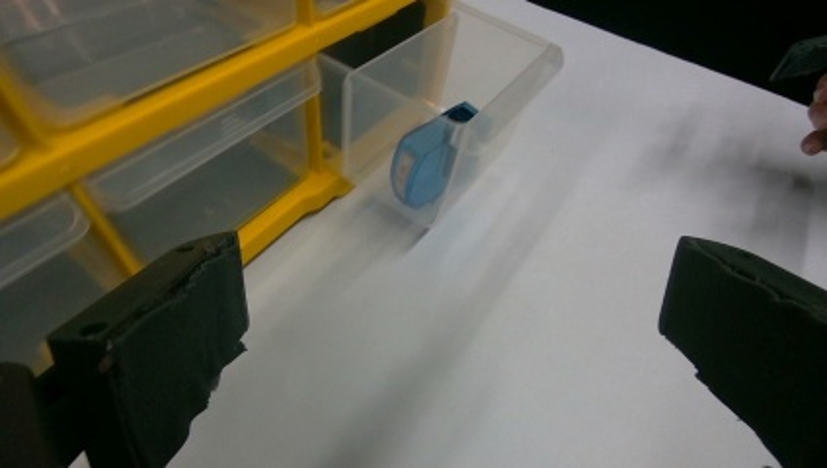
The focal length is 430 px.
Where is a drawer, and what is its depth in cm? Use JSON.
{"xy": [194, 184], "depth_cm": 19.5}
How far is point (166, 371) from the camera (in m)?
0.063
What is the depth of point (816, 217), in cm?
35.1
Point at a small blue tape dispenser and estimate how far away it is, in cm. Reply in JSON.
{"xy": [426, 151], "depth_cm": 21.9}
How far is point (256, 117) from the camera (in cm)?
19.2
